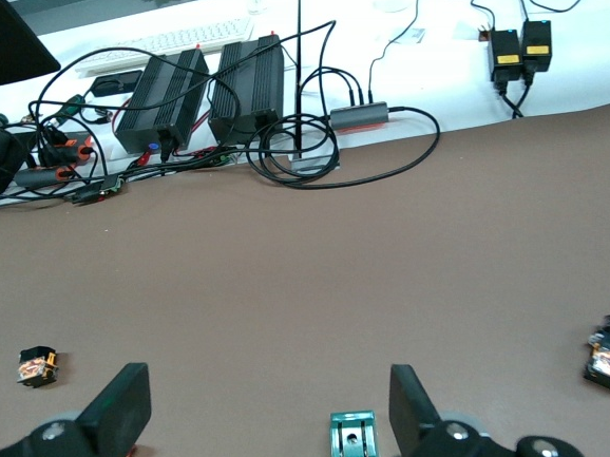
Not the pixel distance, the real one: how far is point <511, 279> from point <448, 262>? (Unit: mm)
About 73 mm
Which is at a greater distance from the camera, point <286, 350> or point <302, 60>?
Point <302, 60>
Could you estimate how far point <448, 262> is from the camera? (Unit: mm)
About 507 mm
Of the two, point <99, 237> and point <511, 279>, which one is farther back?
Point <99, 237>
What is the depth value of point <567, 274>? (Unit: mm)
About 466 mm
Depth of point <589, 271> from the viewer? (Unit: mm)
About 464 mm
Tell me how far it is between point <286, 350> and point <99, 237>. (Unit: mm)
About 377 mm
